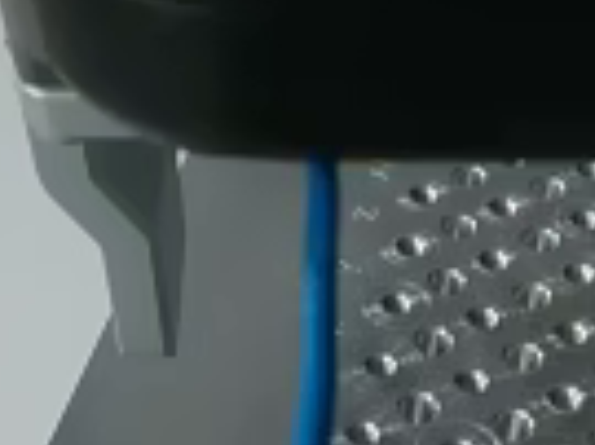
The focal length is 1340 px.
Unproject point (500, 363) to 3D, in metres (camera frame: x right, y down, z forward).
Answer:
(0.044, 0.031, 0.291)

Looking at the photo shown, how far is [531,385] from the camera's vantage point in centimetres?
28.7

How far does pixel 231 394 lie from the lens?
285 millimetres

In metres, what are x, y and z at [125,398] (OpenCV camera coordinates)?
(-0.037, 0.037, 0.284)

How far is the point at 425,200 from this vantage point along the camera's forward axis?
33.3cm

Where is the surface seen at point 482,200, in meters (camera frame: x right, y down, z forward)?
(0.046, -0.005, 0.332)

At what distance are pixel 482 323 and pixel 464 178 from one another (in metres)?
0.049

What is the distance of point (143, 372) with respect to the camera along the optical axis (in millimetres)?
289

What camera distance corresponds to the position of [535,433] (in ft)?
0.905

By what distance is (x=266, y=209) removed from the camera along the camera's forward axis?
0.331m

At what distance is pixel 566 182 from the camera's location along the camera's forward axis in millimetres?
338

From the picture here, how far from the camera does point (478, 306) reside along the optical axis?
11.98 inches

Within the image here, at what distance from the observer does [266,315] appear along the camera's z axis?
30.2 cm
